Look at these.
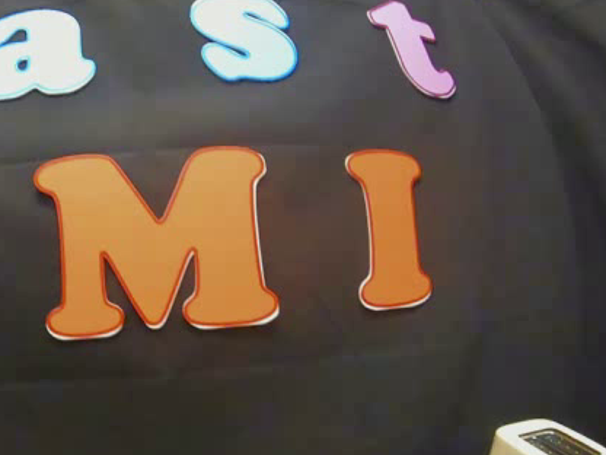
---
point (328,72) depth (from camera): 32 inches
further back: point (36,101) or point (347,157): Point (347,157)
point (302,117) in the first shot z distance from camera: 31 inches
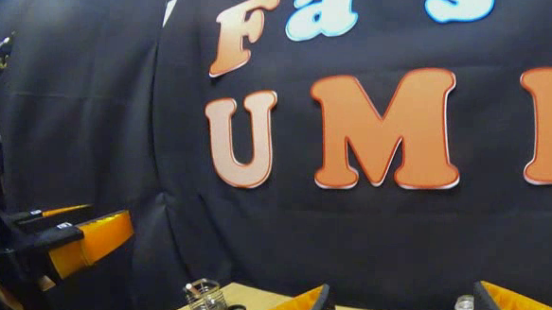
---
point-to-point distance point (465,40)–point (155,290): 52 inches
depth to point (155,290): 40 inches
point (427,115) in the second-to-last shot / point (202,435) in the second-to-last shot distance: 30 inches
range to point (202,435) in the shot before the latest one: 25 inches
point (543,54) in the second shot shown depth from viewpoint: 18 inches
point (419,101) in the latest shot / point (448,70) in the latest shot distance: 4 inches
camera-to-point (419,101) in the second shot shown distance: 24 inches
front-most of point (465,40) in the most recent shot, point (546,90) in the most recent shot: Point (546,90) in the most recent shot
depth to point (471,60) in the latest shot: 21 inches
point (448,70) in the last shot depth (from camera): 22 inches
